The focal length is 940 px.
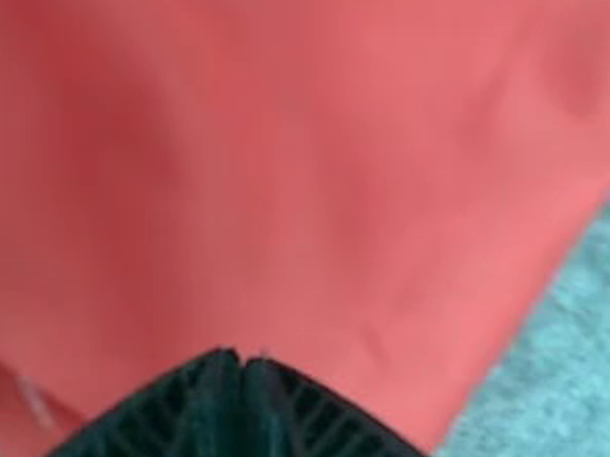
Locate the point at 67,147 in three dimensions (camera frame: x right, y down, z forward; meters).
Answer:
(-0.046, -0.016, 0.183)

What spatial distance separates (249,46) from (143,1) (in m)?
0.022

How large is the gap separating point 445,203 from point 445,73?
0.082ft

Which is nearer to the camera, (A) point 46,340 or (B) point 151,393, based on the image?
(B) point 151,393

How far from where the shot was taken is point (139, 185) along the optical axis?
17.9 cm

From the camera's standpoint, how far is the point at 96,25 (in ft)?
0.596

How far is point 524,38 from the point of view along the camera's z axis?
17.7cm

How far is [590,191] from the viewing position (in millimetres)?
177

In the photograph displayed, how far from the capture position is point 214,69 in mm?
178

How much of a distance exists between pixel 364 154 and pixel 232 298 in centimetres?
3.7

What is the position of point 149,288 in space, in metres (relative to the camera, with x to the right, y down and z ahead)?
(-0.029, 0.011, 0.177)

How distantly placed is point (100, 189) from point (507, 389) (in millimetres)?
90

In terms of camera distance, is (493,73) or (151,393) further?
(493,73)

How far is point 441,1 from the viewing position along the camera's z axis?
0.180 meters

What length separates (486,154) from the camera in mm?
175

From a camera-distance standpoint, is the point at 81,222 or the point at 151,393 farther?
the point at 81,222

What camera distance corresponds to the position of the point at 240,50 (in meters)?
0.179

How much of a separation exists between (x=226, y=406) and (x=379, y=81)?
83 millimetres

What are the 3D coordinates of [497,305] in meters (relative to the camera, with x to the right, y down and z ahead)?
(0.036, 0.014, 0.175)

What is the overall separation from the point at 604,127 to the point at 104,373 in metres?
0.106

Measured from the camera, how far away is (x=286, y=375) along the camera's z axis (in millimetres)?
121
